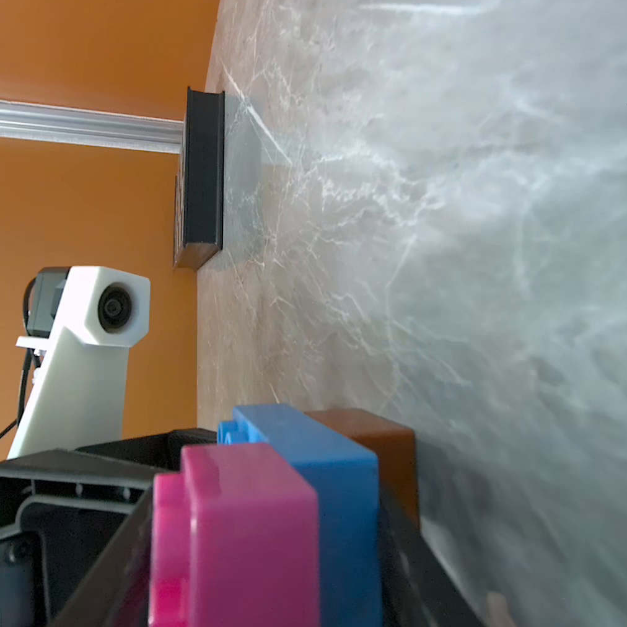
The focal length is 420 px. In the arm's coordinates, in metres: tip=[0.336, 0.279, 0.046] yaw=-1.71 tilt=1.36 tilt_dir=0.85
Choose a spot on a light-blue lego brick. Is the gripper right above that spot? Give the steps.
Light-blue lego brick: pixel (334, 463)
Spot straight below the gripper: (401, 491)
Gap right in the image ~ 0.018 m, after correcting for the viewing angle (in raw pixels, the point is left of the landing spot)
Gap up in the image ~ 0.014 m
Image right, in the arm's axes = (cos(yaw), sin(yaw)) = (cos(-1.71), sin(-1.71)) = (-0.139, -0.990)
Image up, in the arm's axes = (-sin(yaw), cos(yaw)) = (0.990, -0.139)
Move = gap right * image right + gap up * image up = 0.018 * (-0.139, -0.990) + 0.014 * (0.990, -0.139) = (0.011, -0.020) m
Target = tip + move = (0.336, 0.279) + (0.011, -0.020) = (0.347, 0.259) m
Distance to move = sqrt(0.011**2 + (-0.020)**2) = 0.023 m
Lined up (within 0.02 m)? 0.023 >= 0.02, so no
